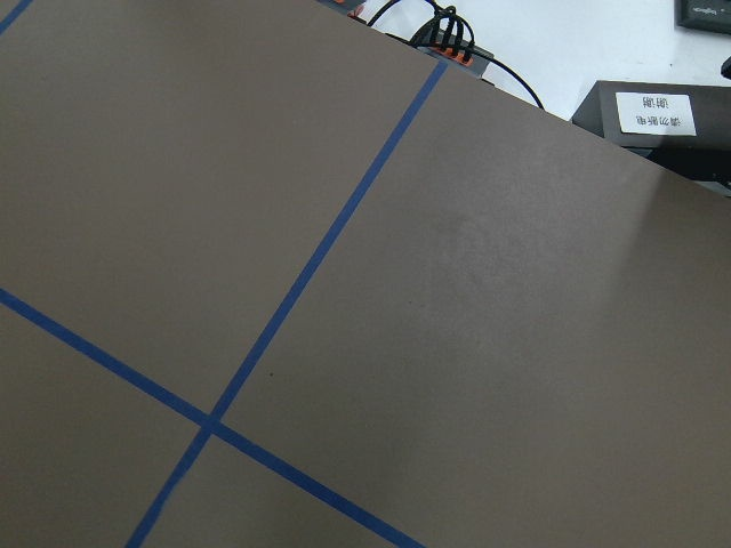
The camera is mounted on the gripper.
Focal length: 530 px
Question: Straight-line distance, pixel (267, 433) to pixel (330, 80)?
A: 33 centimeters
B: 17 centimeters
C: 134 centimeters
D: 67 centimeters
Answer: A

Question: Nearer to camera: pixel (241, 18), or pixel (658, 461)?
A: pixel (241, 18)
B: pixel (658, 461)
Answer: B

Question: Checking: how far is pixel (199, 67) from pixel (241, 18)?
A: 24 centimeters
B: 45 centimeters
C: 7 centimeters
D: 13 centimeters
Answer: C

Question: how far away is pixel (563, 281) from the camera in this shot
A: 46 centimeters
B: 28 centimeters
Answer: A

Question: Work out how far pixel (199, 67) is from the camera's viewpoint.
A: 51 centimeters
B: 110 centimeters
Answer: A

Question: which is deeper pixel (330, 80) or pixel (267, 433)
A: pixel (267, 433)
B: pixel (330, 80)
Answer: B

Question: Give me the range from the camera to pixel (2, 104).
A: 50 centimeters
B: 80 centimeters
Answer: A

